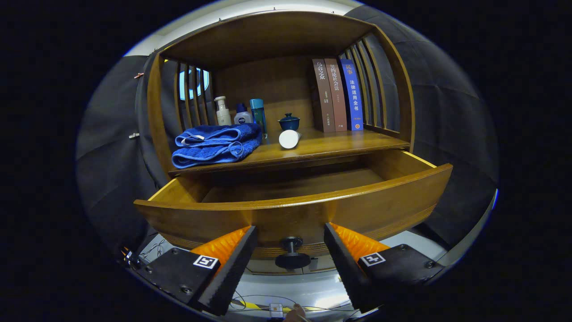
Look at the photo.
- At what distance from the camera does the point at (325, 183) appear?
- It's roughly 13.6 inches from the lens.
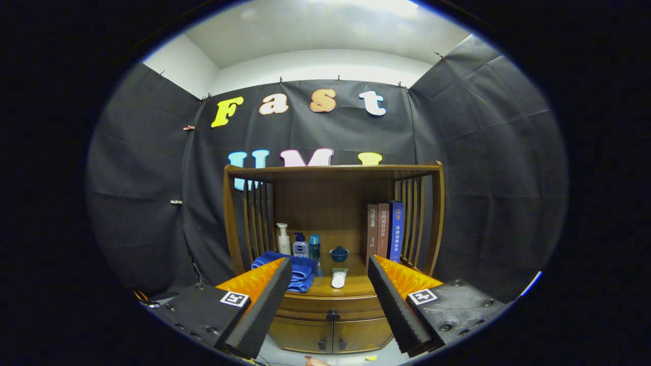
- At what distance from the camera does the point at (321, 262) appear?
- It's roughly 23.5 inches from the lens.
